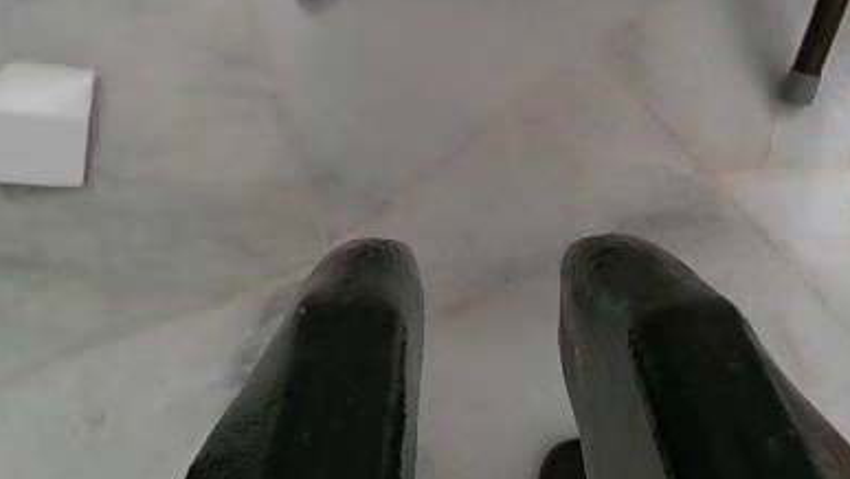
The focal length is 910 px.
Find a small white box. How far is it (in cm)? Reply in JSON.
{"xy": [36, 124], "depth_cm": 74.6}
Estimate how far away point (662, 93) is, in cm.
72.6
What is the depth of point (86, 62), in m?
0.776
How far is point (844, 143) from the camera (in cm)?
70.5
